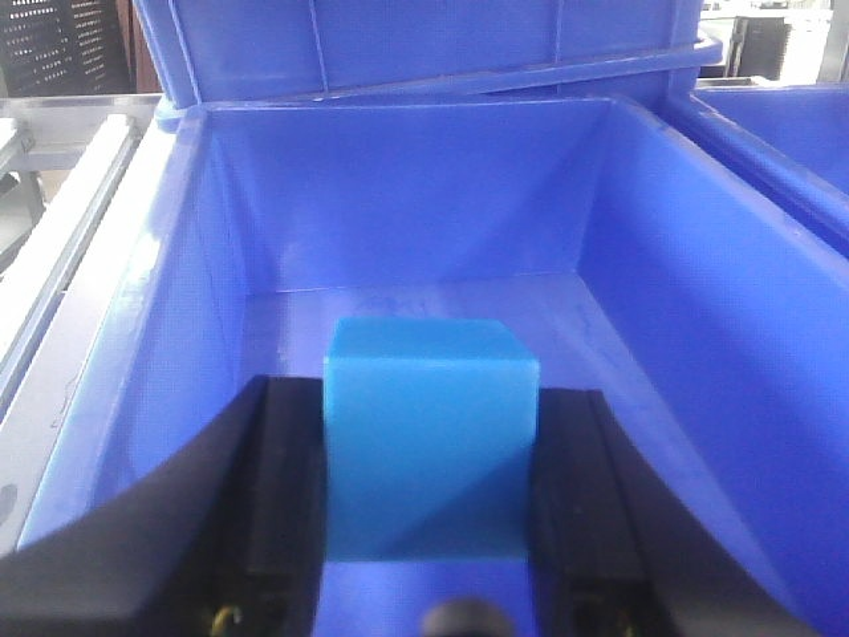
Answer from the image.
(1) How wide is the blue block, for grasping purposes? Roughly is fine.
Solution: 0.03 m
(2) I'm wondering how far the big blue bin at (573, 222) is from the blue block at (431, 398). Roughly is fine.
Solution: 0.52 m
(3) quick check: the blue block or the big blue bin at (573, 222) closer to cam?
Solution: the blue block
